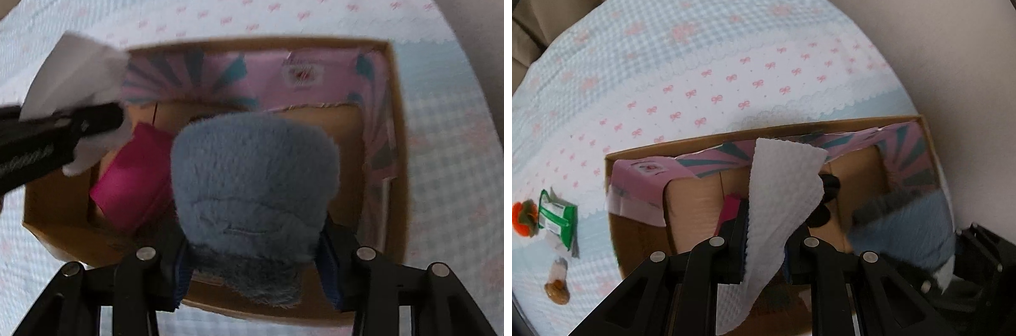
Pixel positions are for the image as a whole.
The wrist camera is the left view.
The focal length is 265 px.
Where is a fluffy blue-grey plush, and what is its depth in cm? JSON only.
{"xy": [256, 187], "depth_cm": 8.5}
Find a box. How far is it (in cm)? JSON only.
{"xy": [397, 144], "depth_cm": 13.6}
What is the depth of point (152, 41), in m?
0.33
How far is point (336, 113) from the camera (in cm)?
24.2
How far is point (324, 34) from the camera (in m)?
0.28
